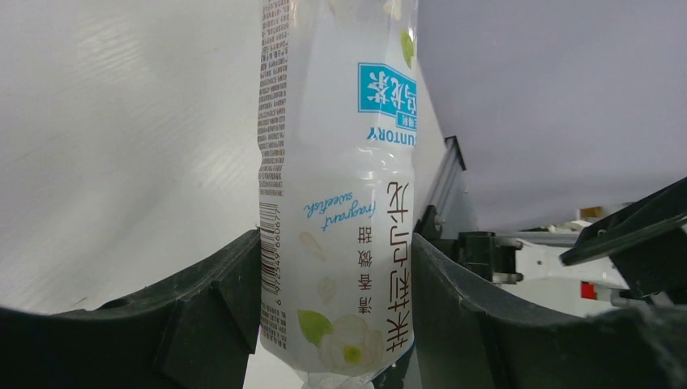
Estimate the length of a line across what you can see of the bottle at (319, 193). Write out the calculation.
Physical span: about 5.4 cm
Edges: (259, 193), (413, 194)
Span in pixels = sqrt((413 - 259)^2 + (194 - 193)^2) = 154 px
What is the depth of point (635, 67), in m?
0.570
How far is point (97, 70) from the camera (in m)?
0.223
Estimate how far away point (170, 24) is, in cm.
26.4
